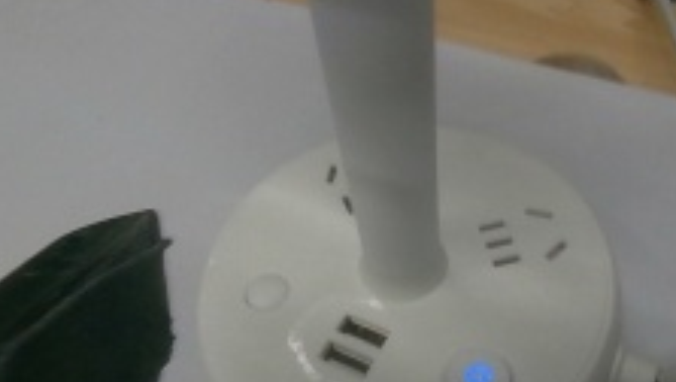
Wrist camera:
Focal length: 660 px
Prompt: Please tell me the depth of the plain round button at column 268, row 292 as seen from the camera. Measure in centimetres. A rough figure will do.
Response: 18 centimetres.

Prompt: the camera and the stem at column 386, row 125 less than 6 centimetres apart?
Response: No.

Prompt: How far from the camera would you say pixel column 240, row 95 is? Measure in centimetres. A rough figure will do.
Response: 29 centimetres.

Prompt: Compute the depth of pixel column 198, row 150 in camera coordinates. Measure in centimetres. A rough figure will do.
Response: 27 centimetres.

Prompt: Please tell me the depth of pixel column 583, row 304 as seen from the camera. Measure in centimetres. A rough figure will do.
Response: 17 centimetres.

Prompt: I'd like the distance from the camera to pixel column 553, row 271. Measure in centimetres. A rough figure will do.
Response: 17 centimetres.

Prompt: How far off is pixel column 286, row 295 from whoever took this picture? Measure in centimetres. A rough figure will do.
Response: 18 centimetres.

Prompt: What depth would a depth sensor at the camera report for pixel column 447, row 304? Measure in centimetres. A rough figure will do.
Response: 17 centimetres.

